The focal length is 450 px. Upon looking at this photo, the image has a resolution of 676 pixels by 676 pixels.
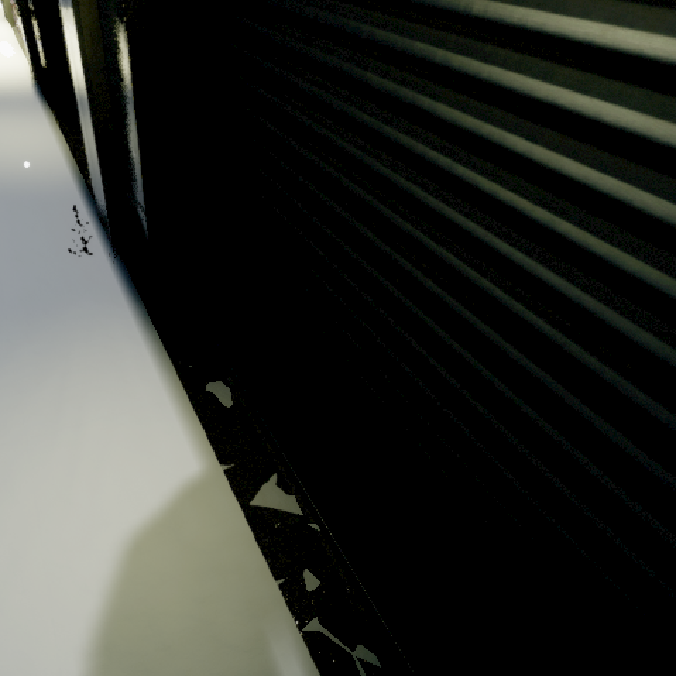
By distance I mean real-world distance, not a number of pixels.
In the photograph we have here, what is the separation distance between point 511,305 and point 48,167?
7835 millimetres

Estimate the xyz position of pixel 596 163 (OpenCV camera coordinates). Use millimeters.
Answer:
(641, -431, 1254)

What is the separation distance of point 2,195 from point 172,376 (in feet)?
14.3

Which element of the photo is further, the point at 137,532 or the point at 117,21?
the point at 117,21

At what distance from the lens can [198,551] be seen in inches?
109

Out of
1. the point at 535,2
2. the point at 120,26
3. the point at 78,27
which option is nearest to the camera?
the point at 535,2

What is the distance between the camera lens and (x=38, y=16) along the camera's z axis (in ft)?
29.3

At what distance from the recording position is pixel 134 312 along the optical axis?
4.51 m

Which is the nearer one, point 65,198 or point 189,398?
point 189,398

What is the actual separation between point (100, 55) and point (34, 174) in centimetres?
332

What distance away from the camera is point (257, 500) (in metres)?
3.29

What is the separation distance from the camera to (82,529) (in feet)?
8.90

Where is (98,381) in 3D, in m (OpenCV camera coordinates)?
(-2.09, 0.39, 3.70)

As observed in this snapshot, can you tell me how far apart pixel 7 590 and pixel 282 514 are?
1.77 m

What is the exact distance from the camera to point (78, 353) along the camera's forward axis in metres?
3.91

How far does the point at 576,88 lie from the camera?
4.14 feet

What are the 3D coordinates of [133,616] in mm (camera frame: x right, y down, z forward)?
(-1194, 1623, 2390)

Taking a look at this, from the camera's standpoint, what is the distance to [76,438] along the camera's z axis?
3246 mm

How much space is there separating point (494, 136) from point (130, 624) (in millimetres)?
2929

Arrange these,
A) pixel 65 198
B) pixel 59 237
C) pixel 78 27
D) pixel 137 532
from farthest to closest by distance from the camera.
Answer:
pixel 65 198
pixel 59 237
pixel 78 27
pixel 137 532

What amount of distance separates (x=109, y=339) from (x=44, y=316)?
755 mm

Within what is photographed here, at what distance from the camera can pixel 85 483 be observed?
9.71 feet

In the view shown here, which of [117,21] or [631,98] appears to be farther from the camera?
[117,21]
